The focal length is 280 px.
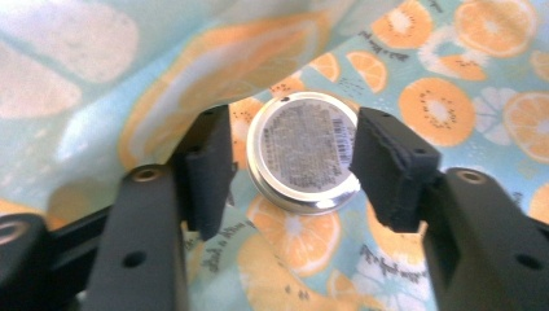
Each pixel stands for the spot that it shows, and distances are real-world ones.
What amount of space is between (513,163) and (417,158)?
140 mm

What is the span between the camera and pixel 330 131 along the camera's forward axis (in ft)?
0.500

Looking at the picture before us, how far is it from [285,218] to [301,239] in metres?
0.014

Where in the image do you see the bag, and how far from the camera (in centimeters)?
(440,110), 18.0 centimeters

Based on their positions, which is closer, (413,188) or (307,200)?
(413,188)

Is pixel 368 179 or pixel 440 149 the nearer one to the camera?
pixel 368 179

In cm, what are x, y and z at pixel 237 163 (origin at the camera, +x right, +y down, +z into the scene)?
(-2.2, 0.5, 17.0)

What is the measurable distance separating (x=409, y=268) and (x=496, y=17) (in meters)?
0.187

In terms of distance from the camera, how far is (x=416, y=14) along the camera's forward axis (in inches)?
7.99

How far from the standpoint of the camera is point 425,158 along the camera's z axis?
0.077 m

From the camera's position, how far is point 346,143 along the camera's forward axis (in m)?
0.150

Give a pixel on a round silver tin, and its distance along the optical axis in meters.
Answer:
(302,149), 0.149 meters

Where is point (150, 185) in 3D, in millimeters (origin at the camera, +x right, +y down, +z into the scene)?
(-32, 8, 72)

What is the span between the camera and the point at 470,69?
18.8cm

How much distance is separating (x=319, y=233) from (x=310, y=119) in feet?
0.208

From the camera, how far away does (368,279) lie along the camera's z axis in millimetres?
148

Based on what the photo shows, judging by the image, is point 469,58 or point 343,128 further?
point 469,58

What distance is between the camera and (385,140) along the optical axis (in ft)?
0.289

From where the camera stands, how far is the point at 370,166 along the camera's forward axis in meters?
0.098
